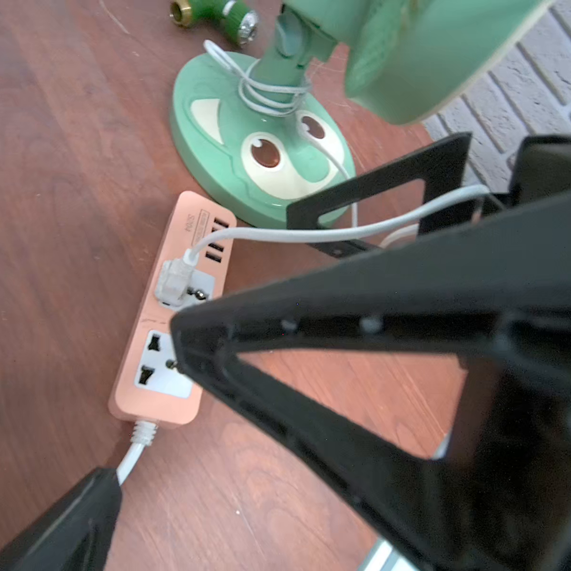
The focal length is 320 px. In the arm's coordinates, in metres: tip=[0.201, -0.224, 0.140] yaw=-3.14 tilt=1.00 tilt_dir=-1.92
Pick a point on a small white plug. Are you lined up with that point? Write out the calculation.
Small white plug: at (175, 282)
Spot straight below the gripper: (174, 463)
Gap right in the image ≈ -0.019 m
Gap up in the image ≈ 0.102 m
Image right, in the arm's axes = (cos(yaw), sin(yaw)) = (cos(-3.14), sin(-3.14)) = (-1.000, -0.002)
Image up, in the arm's axes = (-sin(yaw), cos(yaw)) = (0.002, -1.000)
Move = gap right × image right + gap up × image up = -0.019 × (-1.000, -0.002) + 0.102 × (0.002, -1.000) = (0.019, -0.102) m
Goal = tip + move = (0.201, -0.224) + (0.019, -0.102) = (0.220, -0.326) m
Length of the move = √(0.019² + (-0.102)²) = 0.104 m
Lined up (within 0.02 m)? 0.104 ≥ 0.02, so no
